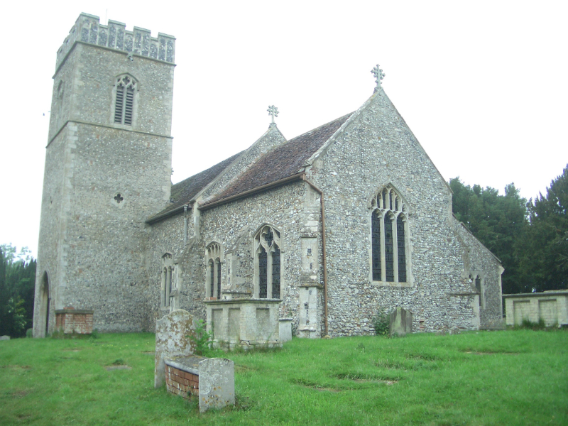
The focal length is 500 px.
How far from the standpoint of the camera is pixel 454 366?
381 inches

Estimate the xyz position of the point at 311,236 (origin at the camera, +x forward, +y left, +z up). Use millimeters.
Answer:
(16797, -920, -776)

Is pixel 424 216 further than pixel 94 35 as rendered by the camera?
No

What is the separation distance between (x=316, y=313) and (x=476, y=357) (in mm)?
6493

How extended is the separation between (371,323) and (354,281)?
1.57m

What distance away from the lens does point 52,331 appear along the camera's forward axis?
82.3 ft

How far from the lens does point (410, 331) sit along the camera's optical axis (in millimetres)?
16094

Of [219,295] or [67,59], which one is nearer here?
[219,295]

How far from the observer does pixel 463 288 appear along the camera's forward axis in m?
19.9

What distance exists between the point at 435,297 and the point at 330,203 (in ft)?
19.0

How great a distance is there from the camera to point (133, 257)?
2722 centimetres

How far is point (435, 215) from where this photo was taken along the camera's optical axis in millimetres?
20344

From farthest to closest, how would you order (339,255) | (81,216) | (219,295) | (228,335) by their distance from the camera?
(81,216) > (219,295) > (339,255) > (228,335)

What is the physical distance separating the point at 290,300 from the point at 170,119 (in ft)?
54.0

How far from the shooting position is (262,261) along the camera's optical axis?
19219 millimetres

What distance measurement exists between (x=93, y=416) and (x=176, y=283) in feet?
48.6

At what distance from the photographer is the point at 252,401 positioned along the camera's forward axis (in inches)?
306

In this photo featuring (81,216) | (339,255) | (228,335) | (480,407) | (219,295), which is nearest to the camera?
(480,407)

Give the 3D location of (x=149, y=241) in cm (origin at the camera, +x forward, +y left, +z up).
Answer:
(2758, 743, -155)

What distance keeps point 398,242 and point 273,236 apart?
485 cm

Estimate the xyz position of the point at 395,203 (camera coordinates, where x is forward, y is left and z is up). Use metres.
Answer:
(19.48, -4.36, 0.37)

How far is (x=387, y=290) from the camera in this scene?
1816cm

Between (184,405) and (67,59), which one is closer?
(184,405)
